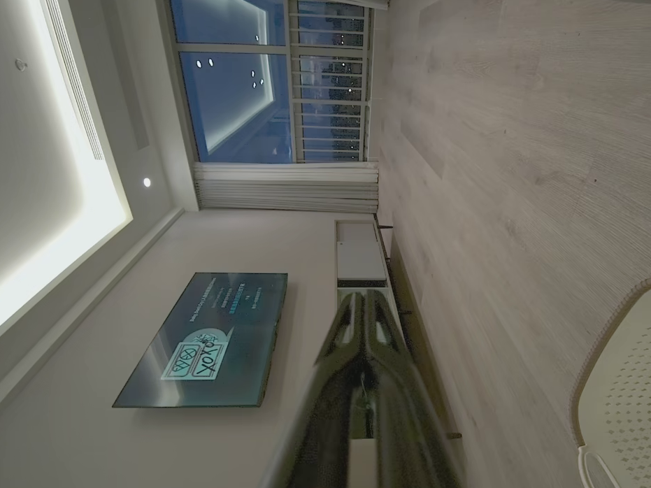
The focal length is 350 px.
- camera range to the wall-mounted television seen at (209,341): 6.7 ft
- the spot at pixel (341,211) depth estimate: 13.3 ft
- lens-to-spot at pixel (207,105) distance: 13.7 ft
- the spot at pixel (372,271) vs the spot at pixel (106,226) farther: The spot at pixel (106,226)
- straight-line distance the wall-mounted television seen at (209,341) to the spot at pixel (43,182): 6.5 ft
